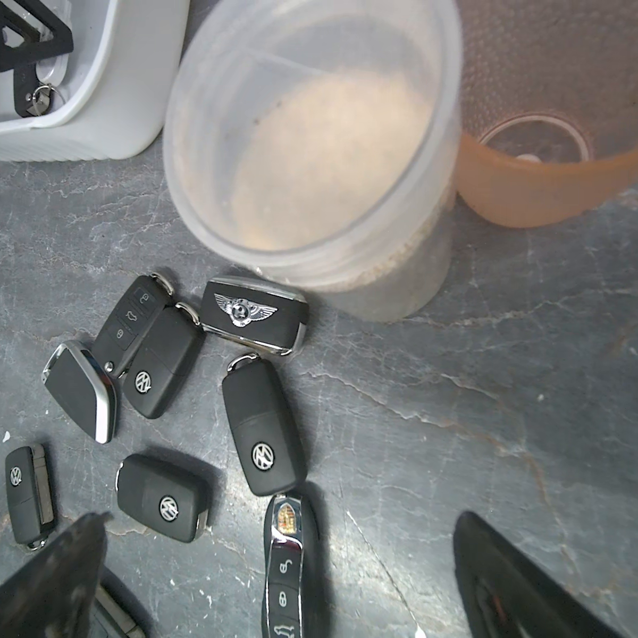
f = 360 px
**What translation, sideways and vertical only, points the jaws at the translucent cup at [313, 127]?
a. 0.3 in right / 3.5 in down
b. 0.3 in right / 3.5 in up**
b

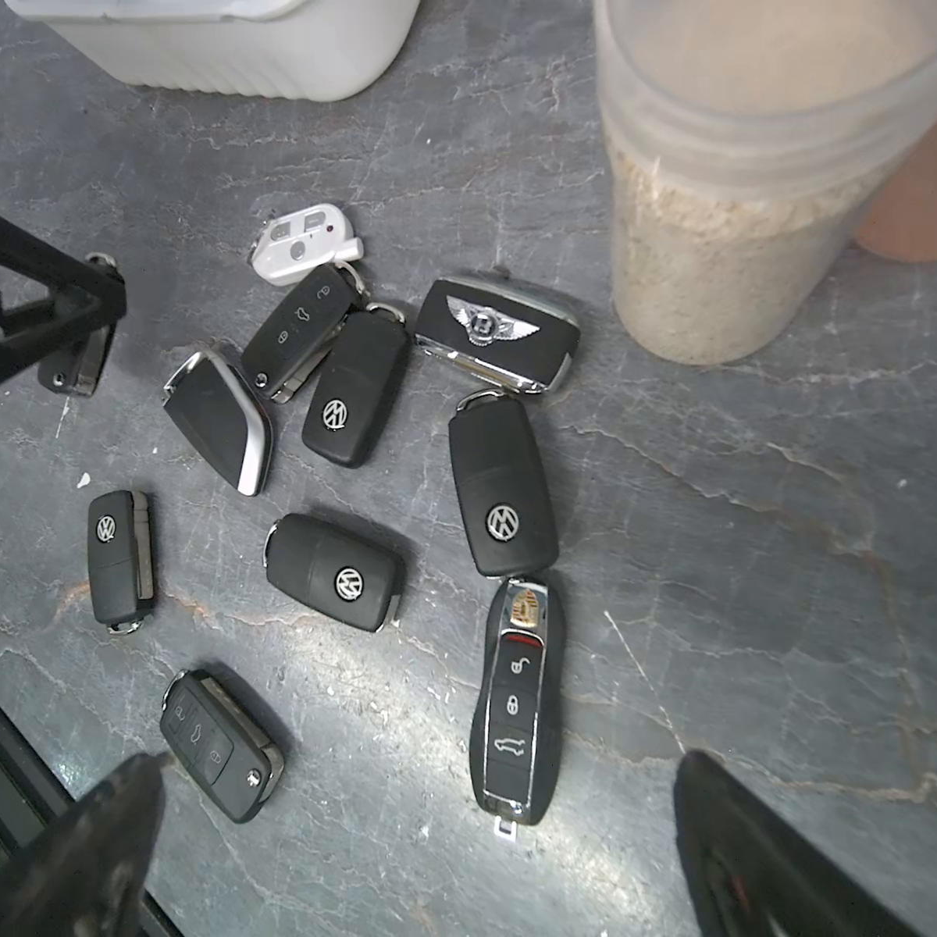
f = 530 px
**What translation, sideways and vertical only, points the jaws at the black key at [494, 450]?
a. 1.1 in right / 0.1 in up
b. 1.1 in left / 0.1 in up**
a

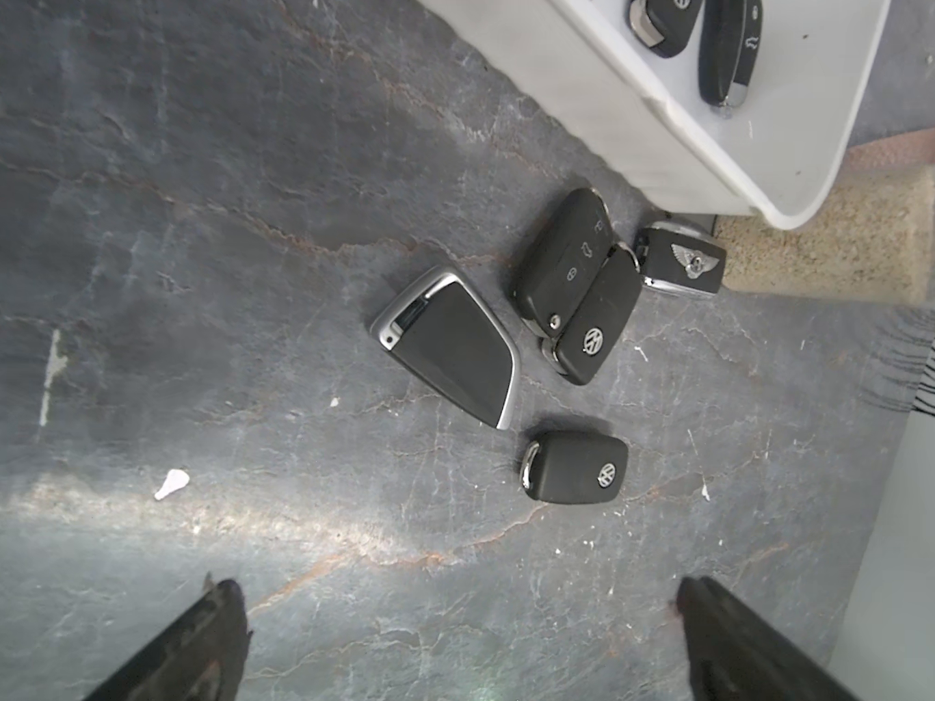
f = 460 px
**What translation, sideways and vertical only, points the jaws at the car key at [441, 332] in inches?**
0.3 in left / 0.4 in up

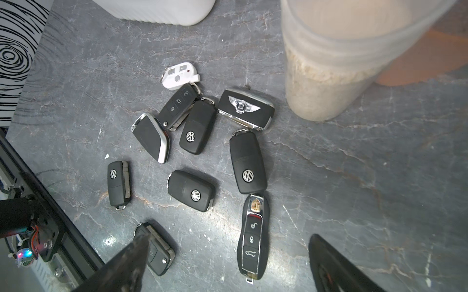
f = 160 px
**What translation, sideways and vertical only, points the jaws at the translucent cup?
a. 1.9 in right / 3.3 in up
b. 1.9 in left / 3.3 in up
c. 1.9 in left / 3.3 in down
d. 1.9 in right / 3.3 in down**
a

